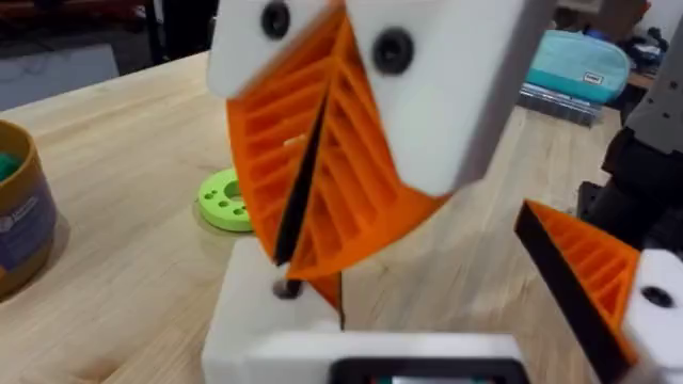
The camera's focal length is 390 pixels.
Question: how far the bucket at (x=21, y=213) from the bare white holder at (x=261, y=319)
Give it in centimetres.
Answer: Roughly 26.7cm in a straight line.

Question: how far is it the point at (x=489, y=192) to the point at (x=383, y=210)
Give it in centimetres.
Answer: Best guess: 43.2cm.

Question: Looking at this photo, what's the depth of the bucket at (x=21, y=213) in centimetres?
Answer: Close to 28.0cm.

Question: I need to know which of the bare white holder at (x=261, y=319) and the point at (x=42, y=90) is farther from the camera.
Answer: It's the point at (x=42, y=90).

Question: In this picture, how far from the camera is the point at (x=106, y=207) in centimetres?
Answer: It's about 39.1cm away.

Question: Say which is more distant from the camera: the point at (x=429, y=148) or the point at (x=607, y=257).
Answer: I think the point at (x=607, y=257).

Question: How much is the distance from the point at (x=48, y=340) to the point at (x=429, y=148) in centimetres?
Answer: It's about 31.4cm.

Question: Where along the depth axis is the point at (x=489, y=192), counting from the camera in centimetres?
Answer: I'd say 50.6cm.

